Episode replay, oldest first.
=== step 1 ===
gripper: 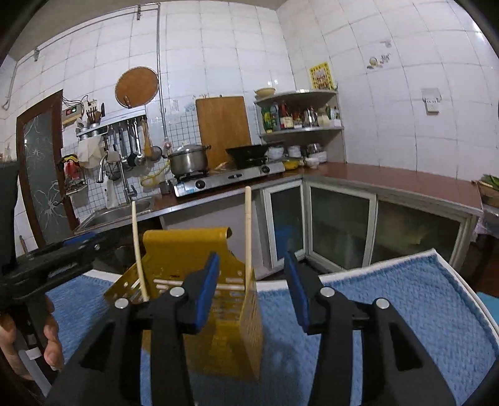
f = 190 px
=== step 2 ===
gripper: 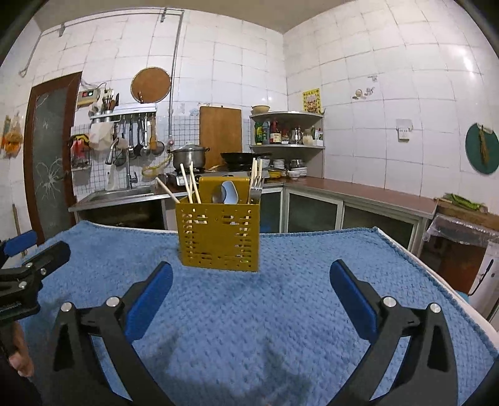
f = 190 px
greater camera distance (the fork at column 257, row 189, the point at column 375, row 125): point at column 375, row 125
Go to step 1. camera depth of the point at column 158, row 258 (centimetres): 20
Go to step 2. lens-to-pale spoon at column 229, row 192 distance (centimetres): 38
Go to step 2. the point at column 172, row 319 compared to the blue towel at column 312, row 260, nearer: point at column 172, row 319
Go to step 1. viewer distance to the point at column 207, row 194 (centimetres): 102
